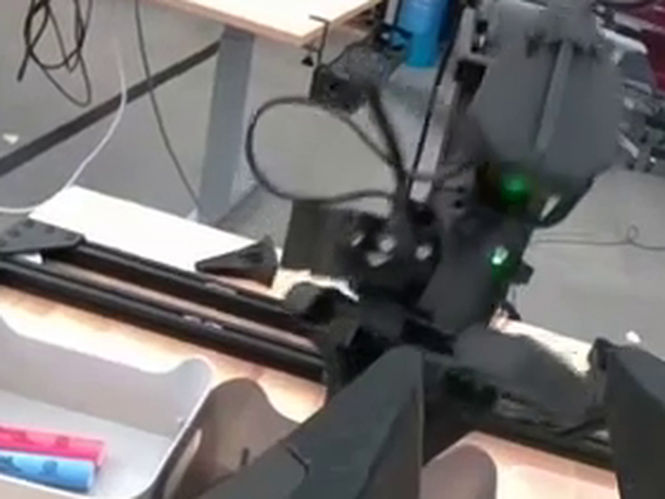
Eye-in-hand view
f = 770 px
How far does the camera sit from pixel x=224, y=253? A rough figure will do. 80 centimeters
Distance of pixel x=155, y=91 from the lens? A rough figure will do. 332 centimeters
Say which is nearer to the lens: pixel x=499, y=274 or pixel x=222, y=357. Pixel x=499, y=274
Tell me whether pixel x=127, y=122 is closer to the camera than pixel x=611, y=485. No
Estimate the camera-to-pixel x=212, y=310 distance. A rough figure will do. 71 centimeters
